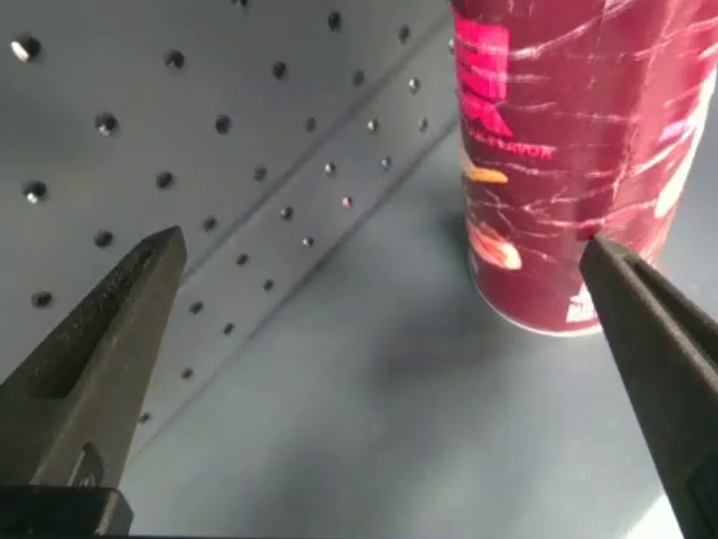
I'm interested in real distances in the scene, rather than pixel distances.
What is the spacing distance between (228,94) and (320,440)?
0.420 ft

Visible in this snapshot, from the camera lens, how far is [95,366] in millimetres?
81

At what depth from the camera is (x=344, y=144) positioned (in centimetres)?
19.8

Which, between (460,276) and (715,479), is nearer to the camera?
(715,479)

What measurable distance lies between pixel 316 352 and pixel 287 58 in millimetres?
113

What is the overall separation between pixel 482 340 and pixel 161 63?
0.145 m

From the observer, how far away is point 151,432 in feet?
0.679

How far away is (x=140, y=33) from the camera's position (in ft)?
0.406

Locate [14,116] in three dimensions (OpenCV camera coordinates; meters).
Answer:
(-0.079, -0.035, 0.114)

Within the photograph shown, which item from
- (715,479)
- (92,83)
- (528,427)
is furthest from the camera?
(528,427)

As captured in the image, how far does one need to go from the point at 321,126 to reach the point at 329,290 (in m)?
0.072

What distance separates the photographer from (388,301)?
215 millimetres

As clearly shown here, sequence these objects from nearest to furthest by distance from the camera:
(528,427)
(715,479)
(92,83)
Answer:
(715,479), (92,83), (528,427)

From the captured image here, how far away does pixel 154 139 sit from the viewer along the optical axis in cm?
14.2

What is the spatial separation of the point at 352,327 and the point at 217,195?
8.0 cm

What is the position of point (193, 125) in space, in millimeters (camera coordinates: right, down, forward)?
(-48, -42, 148)

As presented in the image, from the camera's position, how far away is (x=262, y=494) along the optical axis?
0.191m

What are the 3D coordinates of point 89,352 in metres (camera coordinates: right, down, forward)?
(-0.047, 0.014, 0.086)

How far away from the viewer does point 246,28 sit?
0.143 meters

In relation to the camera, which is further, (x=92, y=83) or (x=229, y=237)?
(x=229, y=237)

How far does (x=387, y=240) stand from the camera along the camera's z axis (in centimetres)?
22.9

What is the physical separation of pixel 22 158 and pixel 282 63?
79 millimetres

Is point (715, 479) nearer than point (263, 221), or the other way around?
point (715, 479)
